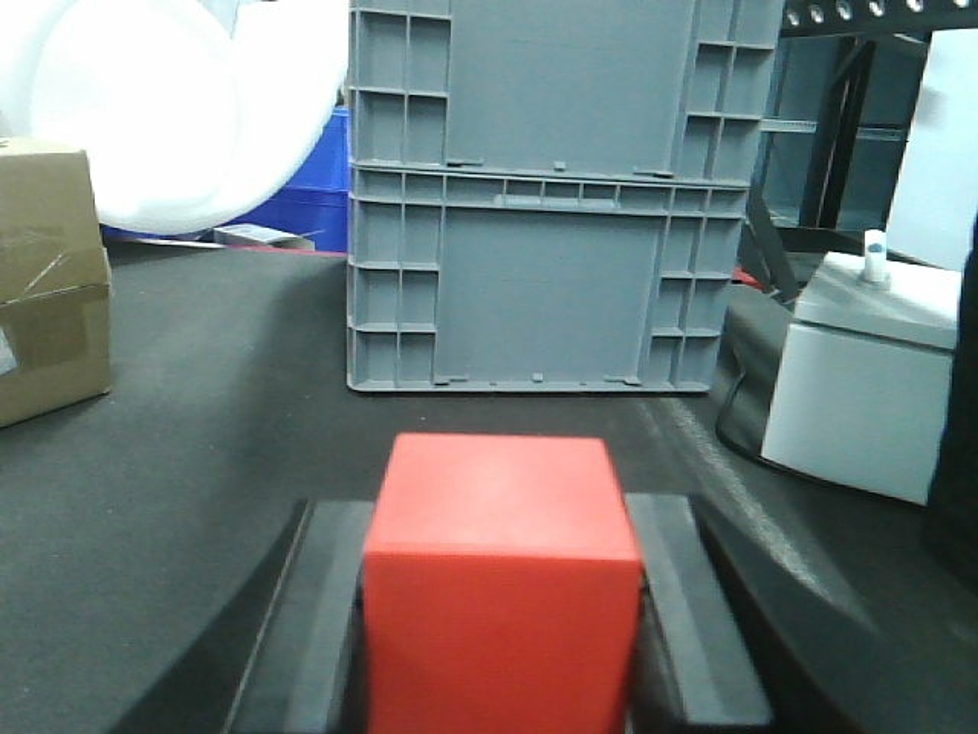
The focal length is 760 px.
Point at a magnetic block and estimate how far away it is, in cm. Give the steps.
Pixel: (505, 558)
Edges: (364, 584), (639, 584)
Span in the image = 639 - 364 = 275 px
Real span ≈ 3.3 cm
Distance = focal length × real span / span in the image = 760 × 3.3 / 275 = 9.1 cm
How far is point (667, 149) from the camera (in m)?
0.744
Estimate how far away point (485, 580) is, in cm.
9.0
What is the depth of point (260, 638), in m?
0.079
